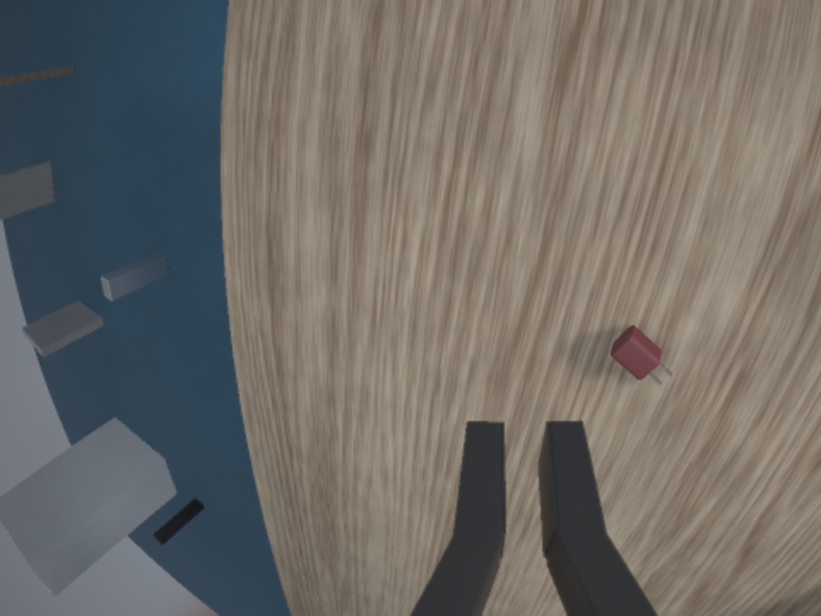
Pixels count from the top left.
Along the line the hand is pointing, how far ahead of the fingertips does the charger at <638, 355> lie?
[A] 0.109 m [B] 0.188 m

[B]

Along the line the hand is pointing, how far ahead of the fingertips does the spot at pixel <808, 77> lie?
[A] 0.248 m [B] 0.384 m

[A]

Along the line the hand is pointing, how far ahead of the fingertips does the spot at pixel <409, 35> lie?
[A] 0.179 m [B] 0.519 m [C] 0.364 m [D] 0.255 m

[C]

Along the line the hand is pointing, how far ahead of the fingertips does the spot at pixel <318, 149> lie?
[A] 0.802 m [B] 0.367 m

[B]

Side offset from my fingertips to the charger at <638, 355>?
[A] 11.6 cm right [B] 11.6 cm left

[A]

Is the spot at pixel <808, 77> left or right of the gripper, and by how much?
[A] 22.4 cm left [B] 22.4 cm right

[B]

